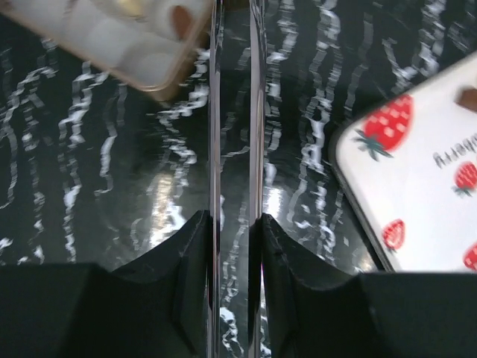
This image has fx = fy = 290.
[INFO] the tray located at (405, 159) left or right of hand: Right.
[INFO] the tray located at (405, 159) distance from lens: 364 mm.
